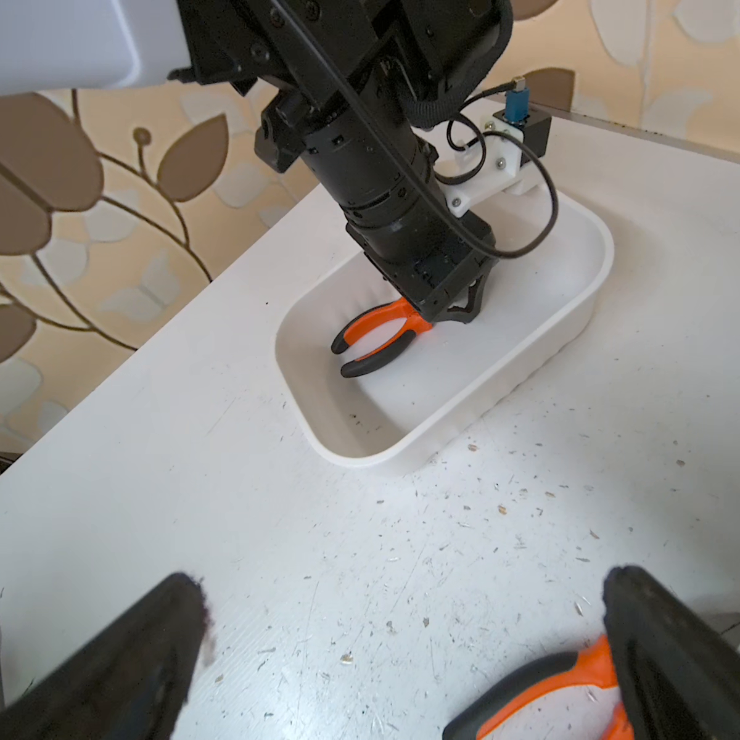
Give the depth of the pliers at (352, 337) relative to the camera.
1: 785 mm
2: 1657 mm
3: 372 mm
4: 3497 mm
Answer: 3
hmm, the pliers at (352, 337)... left of my hand or right?
1: left
2: right
Answer: 1
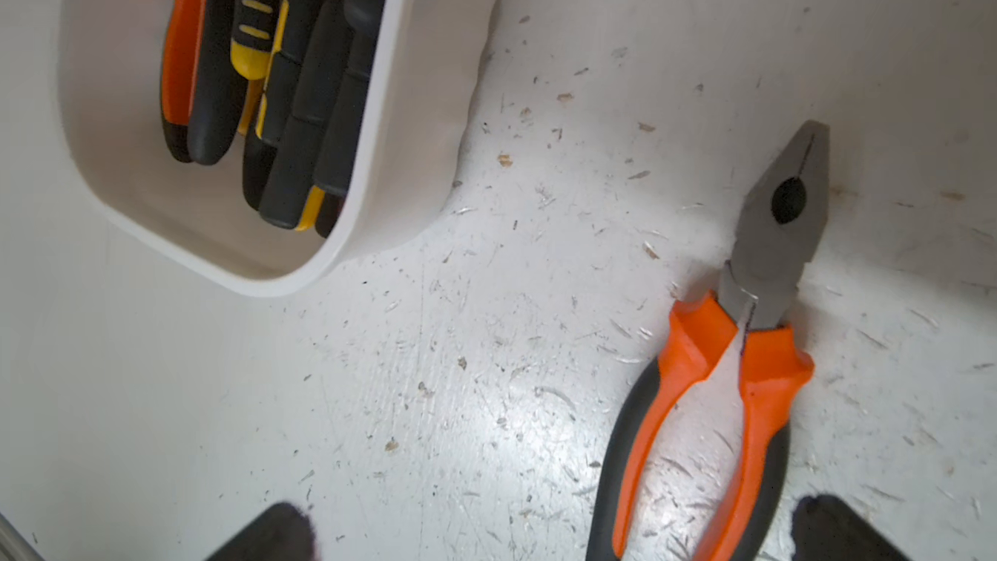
Give the depth of the pliers at (787, 201) relative to the camera.
1: 62 mm
2: 147 mm
3: 96 mm
Answer: 2
hmm, the pliers at (787, 201)... left of my hand or right?
1: right
2: left
Answer: 1
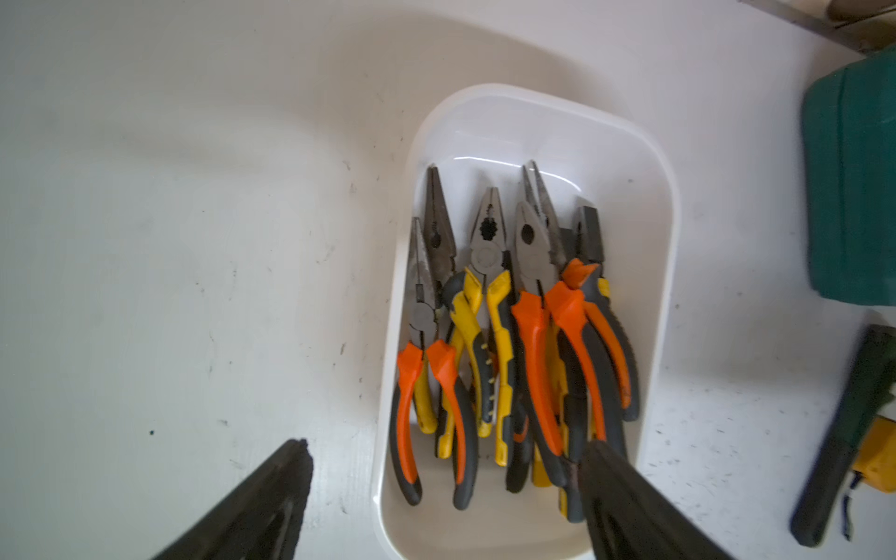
Give the depth of the white storage box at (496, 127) relative to the camera.
1: 67 mm
2: 114 mm
3: 40 mm
4: 193 mm
Answer: 4
hmm, the white storage box... left of my hand or right?
1: left
2: right
Answer: 2
